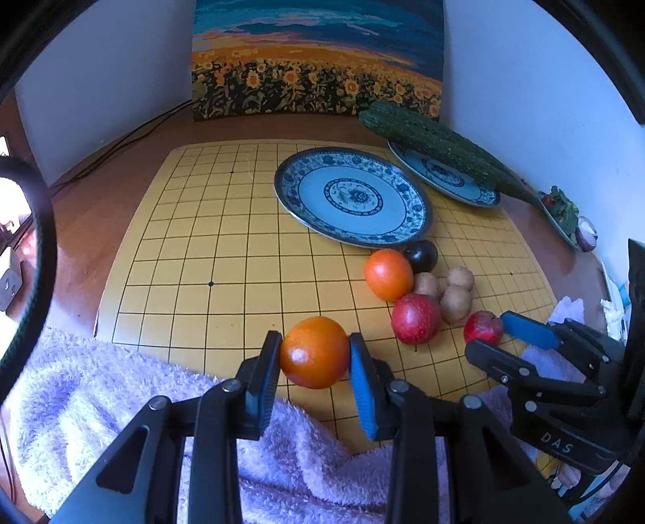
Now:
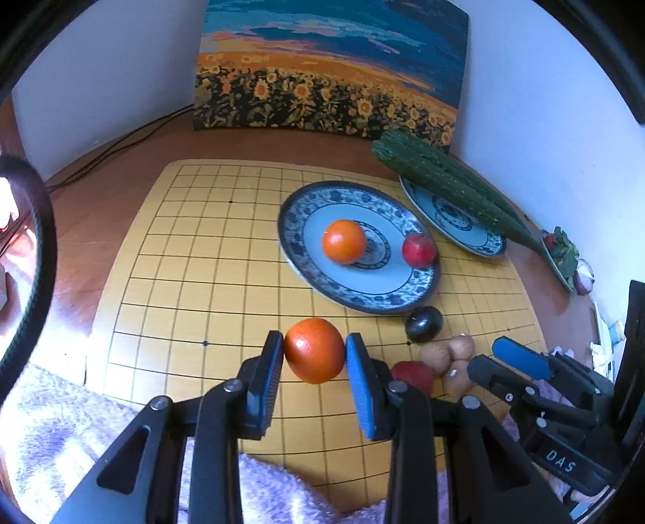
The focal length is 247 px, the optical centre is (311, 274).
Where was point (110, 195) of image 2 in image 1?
[120, 181]
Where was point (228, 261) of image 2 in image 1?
[232, 216]
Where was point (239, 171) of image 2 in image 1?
[238, 149]
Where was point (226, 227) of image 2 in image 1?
[229, 192]
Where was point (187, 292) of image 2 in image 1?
[195, 244]
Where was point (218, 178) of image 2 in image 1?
[219, 155]
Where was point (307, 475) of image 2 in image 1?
[313, 407]
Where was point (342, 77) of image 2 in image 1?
[327, 62]
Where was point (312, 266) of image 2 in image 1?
[308, 213]
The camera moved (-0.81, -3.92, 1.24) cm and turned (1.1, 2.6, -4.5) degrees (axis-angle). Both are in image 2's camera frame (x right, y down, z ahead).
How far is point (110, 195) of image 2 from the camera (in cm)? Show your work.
In image 1: (120, 181)
Lens distortion: too large to triangulate
Estimated depth ≈ 19.7 cm
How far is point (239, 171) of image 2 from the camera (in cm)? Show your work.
In image 1: (238, 149)
Lens distortion: too large to triangulate
Estimated depth ≈ 24.5 cm
